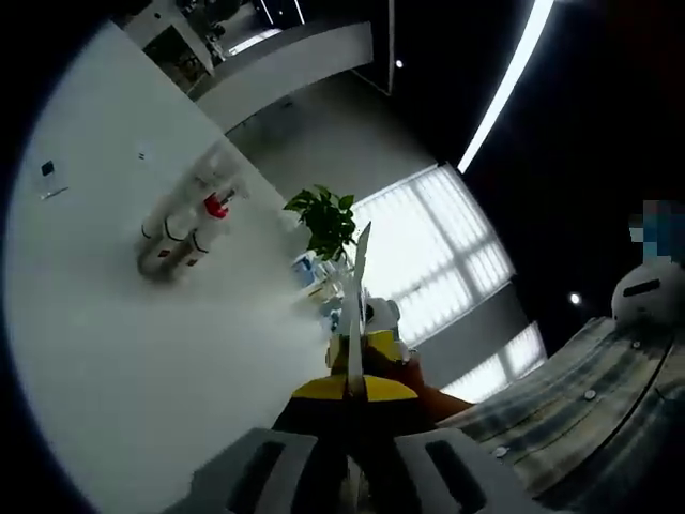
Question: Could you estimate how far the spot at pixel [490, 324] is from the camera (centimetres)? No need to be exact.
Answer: Approx. 230 cm

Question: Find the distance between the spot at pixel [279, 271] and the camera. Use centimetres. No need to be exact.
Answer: Approx. 74 cm

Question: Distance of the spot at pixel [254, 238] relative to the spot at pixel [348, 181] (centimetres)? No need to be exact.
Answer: Approx. 210 cm

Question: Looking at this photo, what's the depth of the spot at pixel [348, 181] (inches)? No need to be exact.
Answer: Approx. 99 in

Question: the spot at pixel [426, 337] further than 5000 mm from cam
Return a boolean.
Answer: False

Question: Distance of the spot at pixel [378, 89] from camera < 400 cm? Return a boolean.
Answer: True

